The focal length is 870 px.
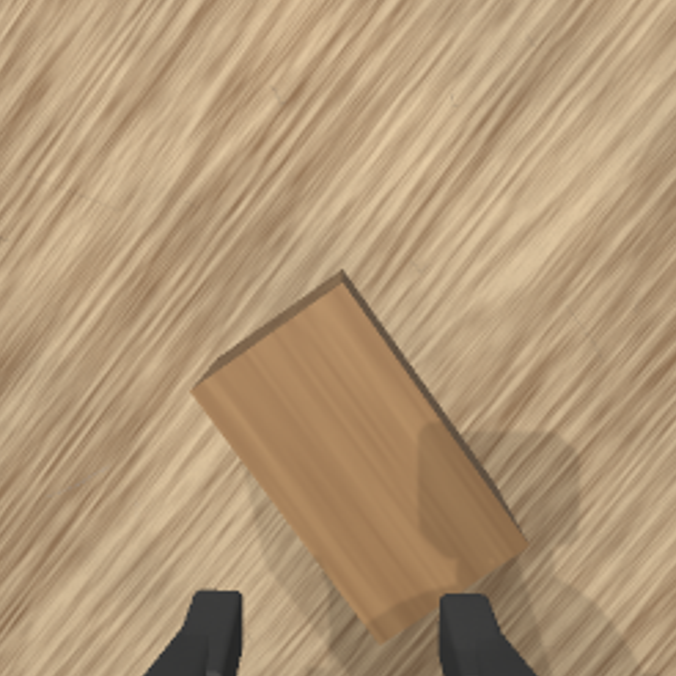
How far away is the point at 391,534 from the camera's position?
195 millimetres

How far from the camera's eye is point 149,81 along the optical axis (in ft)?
0.735

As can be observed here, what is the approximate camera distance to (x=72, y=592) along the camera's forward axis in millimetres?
244

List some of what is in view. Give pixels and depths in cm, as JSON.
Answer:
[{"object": "block", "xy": [358, 457], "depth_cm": 19.2}]

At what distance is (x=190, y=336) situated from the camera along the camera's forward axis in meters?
0.233

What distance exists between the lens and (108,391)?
0.236m

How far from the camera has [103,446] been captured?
23.8cm
